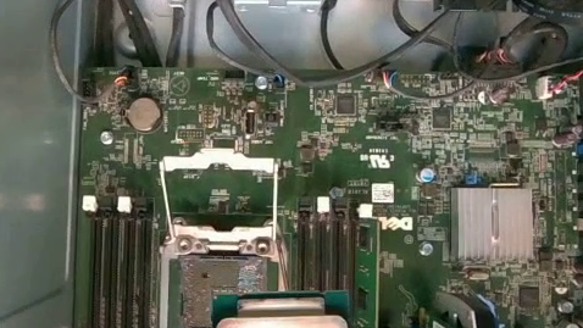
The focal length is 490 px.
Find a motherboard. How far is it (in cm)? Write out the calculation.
Pixel: (227, 183)
Edge pixels: (78, 225), (578, 247)
Span in pixels = sqrt((578 - 78)^2 + (247 - 225)^2) = 500 px
Actual span: about 30.0 cm
Depth = focal length * actual span / span in pixels = 490 * 30.0 / 500 = 29.4 cm
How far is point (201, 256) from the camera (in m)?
0.287
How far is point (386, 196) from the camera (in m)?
0.291
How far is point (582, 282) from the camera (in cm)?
28.0
